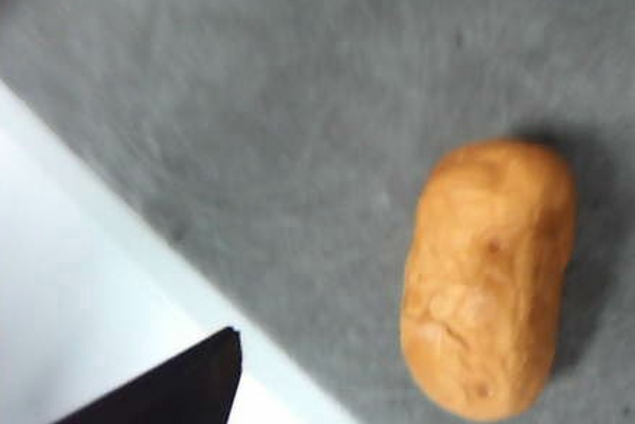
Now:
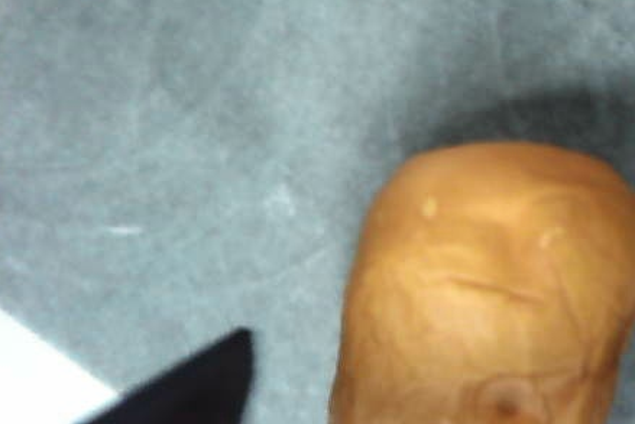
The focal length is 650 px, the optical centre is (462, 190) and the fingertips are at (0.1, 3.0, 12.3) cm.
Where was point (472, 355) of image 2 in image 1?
[475, 220]
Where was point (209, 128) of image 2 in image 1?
[348, 160]
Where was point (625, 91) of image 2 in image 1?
[571, 134]
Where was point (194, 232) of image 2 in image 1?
[330, 221]
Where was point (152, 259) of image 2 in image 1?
[302, 238]
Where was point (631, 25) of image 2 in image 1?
[573, 101]
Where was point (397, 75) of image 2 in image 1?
[450, 130]
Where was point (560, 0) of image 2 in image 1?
[537, 90]
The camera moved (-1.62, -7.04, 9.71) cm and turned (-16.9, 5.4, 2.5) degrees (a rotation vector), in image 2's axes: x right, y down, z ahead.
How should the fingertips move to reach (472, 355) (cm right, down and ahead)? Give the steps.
Same point in image 1: (475, 220)
Lens distortion: small
With the camera's turn undone = (475, 220) rotated by (16.9, -5.4, -2.5) degrees = (410, 25)
Parallax in y = 25 - 355 = -330 px
Pixels from centre = 25 - 190 = -165 px
Depth = (focal length × move down - pixels from centre × move ahead) / parallax = (650 × (-7.04) - (-165) × 9.71) / (-330) = (-4576 - (-1602.15)) / (-330) = -2973.85 / (-330) = 9.0 cm
Right of the camera = (x - centre x) × depth / focal length = (472 - 462) × 9.0 / 650 = 0.1 cm
Down from the camera = (y - centre y) × depth / focal length = (355 - 190) × 9.0 / 650 = 2.3 cm
Offset = (right, down, depth) - fingertips = (0.1, 2.3, 9.0) - (0.1, 3.0, 12.3) = (0.0, -0.7, -3.3) cm
Would the fingertips close on that exact spot? no
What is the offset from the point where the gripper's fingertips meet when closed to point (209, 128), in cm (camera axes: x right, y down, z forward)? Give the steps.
Same point in image 1: (348, 160)
Lens distortion: small
With the camera's turn undone = (348, 160) rotated by (16.9, -5.4, -2.5) degrees = (269, -37)
Parallax in y = -37 - 128 = -165 px
Pixels from centre = -37 - 190 = -227 px
Depth = (focal length × move down - pixels from centre × move ahead) / parallax = (650 × (-7.04) - (-227) × 9.71) / (-165) = (-4576 - (-2204.17)) / (-165) = -2371.83 / (-165) = 14.4 cm
Right of the camera = (x - centre x) × depth / focal length = (209 - 462) × 14.4 / 650 = -5.6 cm
Down from the camera = (y - centre y) × depth / focal length = (128 - 190) × 14.4 / 650 = -1.4 cm
Offset = (right, down, depth) - fingertips = (-5.6, -1.4, 14.4) - (0.1, 3.0, 12.3) = (-5.7, -4.4, 2.1) cm
Would the fingertips close on that exact spot? no
